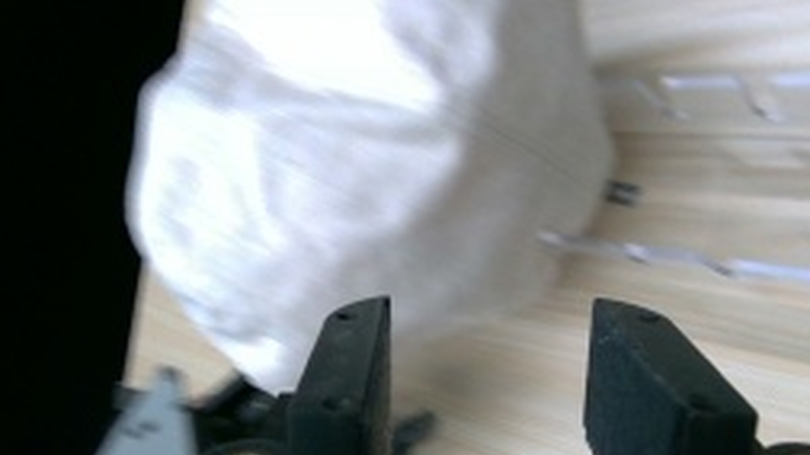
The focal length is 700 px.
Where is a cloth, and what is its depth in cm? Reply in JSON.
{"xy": [363, 132], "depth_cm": 23.4}
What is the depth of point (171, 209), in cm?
25.3
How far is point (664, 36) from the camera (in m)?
0.331
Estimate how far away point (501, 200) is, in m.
0.257
